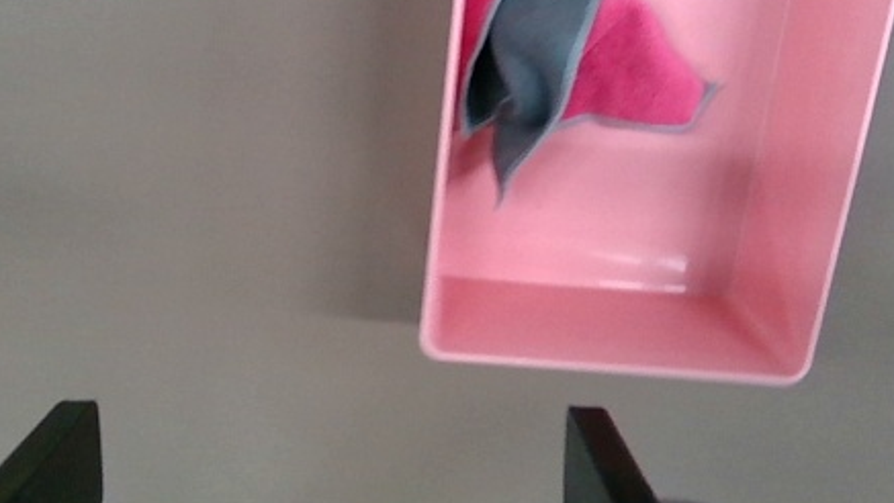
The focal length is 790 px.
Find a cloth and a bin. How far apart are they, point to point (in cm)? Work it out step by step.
Cloth: at (555, 31), depth ≈ 48.6 cm
Bin: at (635, 348), depth ≈ 50.1 cm
Difference in the image plane ≈ 20.6 cm
Depth difference = 50.1 − 48.6 = 1.5 cm
Total distance = √(difference in the image plane² + depth difference²) = √(20.6² + 1.5²) = 20.7 cm
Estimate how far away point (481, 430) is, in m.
0.612
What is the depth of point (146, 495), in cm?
62.9
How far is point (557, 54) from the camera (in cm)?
48.4
